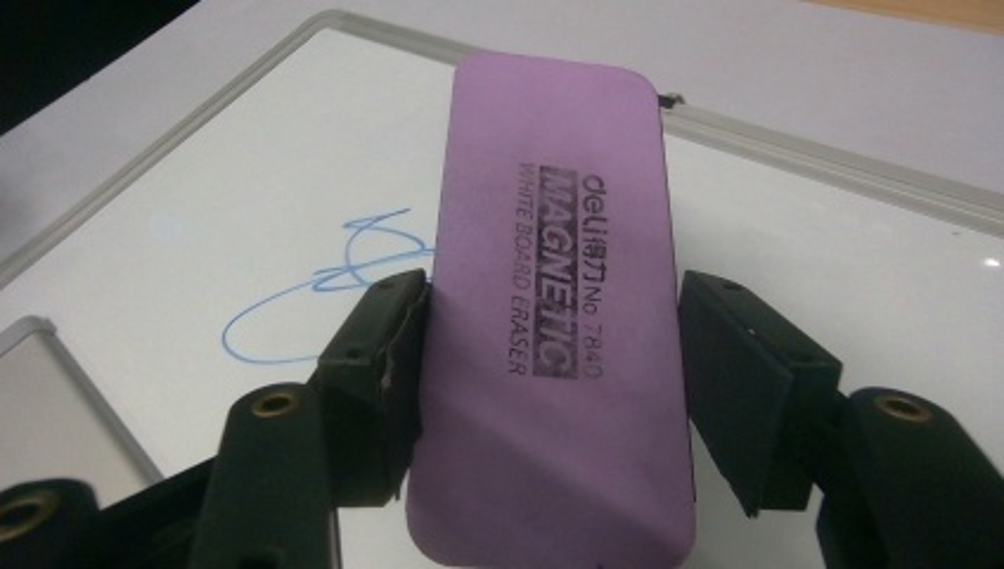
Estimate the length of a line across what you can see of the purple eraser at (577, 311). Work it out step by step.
True size ≈ 4.4 cm
Edge pixels: (432, 311), (676, 311)
Size in pixels = 676 − 432 = 244 px
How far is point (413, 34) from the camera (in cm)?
31.1
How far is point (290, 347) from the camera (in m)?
0.209
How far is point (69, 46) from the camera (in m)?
0.458
